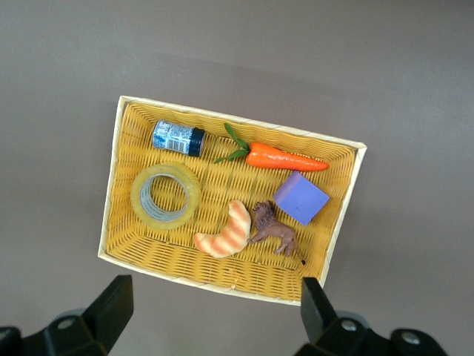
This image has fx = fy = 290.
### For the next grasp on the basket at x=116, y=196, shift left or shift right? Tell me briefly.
Should be left.

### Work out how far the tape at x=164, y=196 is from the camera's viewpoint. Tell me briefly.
53.0cm.

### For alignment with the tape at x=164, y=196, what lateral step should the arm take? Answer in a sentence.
That's 12.3cm left.

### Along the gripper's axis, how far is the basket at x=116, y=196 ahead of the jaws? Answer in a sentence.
That'd be 32.4cm.

